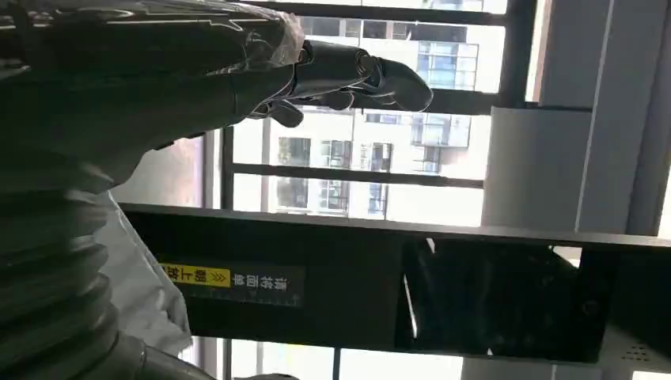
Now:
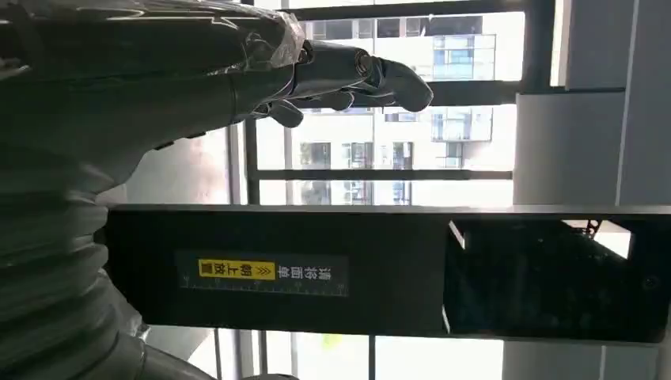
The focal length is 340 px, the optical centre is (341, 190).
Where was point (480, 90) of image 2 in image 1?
[459, 99]
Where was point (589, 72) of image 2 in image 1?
[561, 90]
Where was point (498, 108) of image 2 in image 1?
[476, 118]
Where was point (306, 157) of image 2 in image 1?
[284, 152]
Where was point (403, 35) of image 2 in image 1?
[390, 37]
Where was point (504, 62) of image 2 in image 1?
[484, 72]
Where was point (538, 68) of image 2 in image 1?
[514, 82]
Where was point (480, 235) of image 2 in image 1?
[439, 254]
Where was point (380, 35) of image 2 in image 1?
[366, 35]
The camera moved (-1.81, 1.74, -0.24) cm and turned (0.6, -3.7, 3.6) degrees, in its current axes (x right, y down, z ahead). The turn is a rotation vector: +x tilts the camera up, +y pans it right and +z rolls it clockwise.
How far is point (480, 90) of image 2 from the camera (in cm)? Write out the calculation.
Same point in image 1: (459, 99)
Lens distortion: small
Without the rotation = (459, 99) rotated by (-0.6, 3.7, -3.6) degrees = (478, 93)
Parallax in y = 93 - 90 = 3 px, too small to triangulate
Depth ≈ 239.6 cm
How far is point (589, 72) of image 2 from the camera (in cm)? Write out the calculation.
Same point in image 1: (561, 90)
Lens distortion: small
Without the rotation = (561, 90) rotated by (-0.6, 3.7, -3.6) degrees = (586, 75)
Parallax in x = 586 - 589 = -3 px, too small to triangulate
Depth ≈ 210.9 cm
